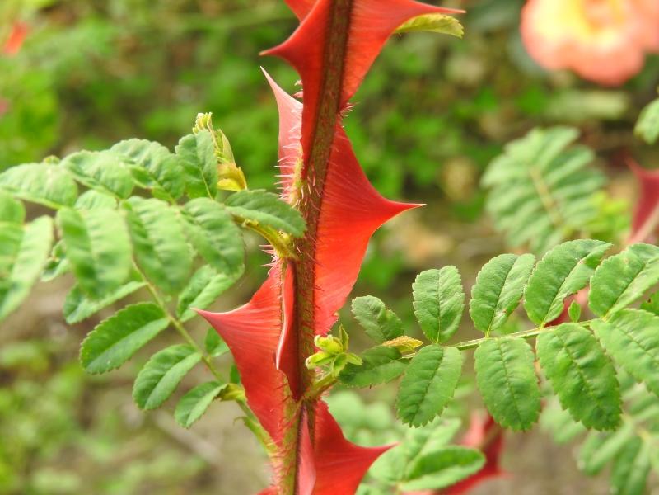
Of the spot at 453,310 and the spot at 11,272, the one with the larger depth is the spot at 453,310.
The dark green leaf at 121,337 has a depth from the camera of one hundred seventy-six millimetres.
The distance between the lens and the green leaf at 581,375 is one hundred fifty-five millimetres.
